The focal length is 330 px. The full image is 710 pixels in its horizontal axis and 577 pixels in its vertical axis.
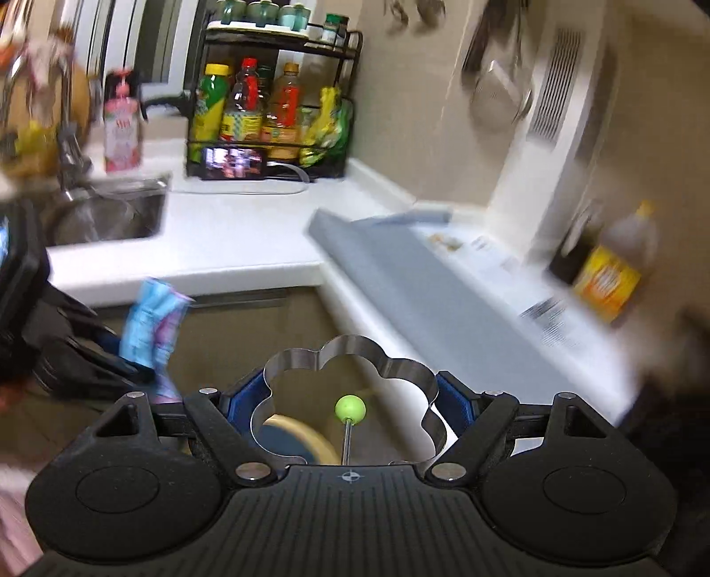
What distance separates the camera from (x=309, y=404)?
670 mm

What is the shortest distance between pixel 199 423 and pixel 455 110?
2.100 ft

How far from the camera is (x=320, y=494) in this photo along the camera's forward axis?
1.94 inches

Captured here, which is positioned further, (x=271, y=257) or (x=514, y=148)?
(x=514, y=148)

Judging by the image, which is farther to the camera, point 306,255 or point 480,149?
point 480,149

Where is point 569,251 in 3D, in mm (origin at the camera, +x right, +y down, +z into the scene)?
(448, -90, 578)

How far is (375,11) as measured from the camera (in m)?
0.630

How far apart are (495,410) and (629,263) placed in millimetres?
623

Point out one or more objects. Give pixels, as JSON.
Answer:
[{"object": "metal flower-shaped ring mould", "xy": [400, 369]}, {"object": "green-knobbed handle", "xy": [351, 409]}]

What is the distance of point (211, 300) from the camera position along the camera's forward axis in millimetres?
435

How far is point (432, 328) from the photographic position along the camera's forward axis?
1.194 feet

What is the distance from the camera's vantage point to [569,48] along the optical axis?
1.412 ft

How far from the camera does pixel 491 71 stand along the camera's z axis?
0.470 m

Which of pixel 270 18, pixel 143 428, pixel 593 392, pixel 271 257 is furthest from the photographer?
pixel 270 18

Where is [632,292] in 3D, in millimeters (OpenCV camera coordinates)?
(534, -5, 465)

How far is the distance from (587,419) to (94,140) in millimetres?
1058

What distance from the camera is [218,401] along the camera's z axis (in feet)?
0.308

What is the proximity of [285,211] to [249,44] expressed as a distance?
0.483 meters
